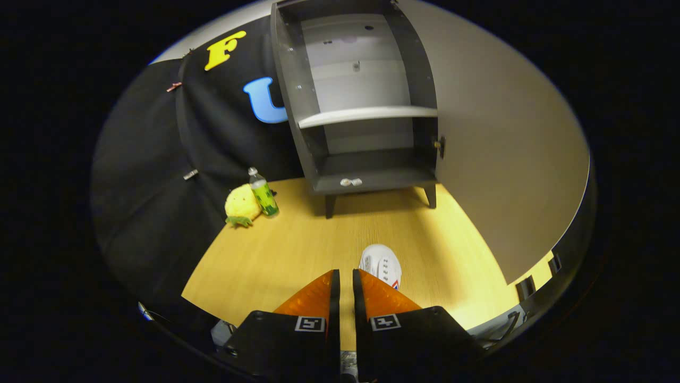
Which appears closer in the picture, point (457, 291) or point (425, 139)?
point (457, 291)

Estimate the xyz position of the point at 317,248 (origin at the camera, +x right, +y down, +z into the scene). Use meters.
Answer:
(-0.070, 0.153, 0.441)

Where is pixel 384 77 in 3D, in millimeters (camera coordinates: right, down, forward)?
(146, -500, 468)

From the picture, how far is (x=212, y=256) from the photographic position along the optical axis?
0.43m

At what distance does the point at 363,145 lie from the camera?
0.68 metres

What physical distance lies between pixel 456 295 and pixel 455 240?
0.17 m

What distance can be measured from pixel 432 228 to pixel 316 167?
1.269 feet

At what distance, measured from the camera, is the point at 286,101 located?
30.4 cm

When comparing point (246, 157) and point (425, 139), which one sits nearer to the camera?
point (425, 139)

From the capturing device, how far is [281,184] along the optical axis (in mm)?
778

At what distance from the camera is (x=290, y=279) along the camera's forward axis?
1.195ft

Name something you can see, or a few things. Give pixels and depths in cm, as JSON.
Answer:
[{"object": "wooden floor", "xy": [297, 250], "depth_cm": 44.4}]

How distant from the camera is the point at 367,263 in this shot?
324mm

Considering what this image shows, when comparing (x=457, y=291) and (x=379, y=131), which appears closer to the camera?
(x=457, y=291)

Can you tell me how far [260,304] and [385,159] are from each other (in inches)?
24.66

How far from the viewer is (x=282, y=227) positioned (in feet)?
1.74

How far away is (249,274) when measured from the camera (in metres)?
0.38

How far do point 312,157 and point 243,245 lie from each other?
0.38 meters
